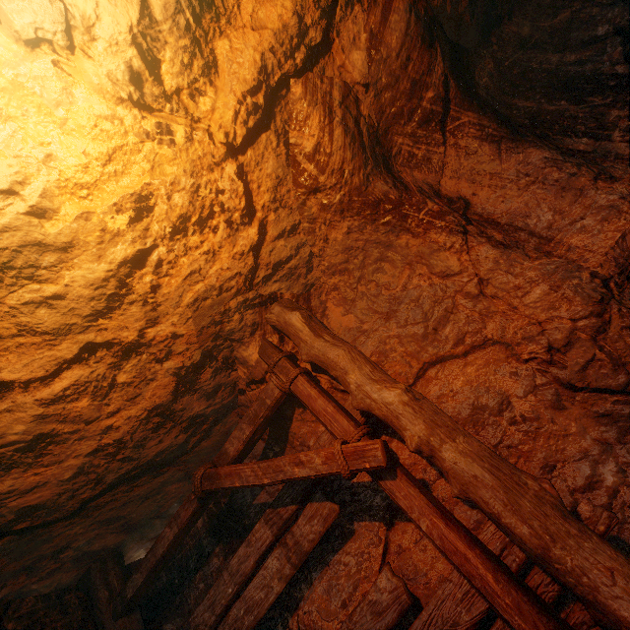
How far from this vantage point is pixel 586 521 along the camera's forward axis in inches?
70.7

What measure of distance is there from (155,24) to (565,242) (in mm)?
3332

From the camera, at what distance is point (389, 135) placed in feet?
10.2

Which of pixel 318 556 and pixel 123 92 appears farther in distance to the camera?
pixel 318 556

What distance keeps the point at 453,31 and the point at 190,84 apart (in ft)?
8.66

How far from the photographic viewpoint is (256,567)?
2.73 m

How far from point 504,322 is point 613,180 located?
4.83 ft

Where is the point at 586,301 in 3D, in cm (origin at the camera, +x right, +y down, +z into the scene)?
(202, -10, 235)

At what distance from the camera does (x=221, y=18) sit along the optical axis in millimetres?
2002

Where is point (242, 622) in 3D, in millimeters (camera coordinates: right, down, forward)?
(-597, 2537, 2598)

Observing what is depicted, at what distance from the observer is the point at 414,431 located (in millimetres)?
2150

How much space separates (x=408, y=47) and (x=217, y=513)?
520 centimetres

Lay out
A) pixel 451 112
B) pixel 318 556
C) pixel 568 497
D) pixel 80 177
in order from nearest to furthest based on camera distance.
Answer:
pixel 80 177, pixel 568 497, pixel 318 556, pixel 451 112

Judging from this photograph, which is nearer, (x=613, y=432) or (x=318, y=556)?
(x=613, y=432)

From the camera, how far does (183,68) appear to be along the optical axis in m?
2.01

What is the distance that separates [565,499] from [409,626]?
56.8 inches

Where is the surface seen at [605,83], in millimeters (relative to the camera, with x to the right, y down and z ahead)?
(2877, -2293, 3115)

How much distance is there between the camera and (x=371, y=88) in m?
2.82

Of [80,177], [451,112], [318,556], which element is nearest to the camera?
[80,177]

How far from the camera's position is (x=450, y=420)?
2180 mm

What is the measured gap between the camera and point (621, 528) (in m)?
2.16

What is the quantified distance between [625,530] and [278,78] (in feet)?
13.3

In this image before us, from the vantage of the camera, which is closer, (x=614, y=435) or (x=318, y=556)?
(x=614, y=435)
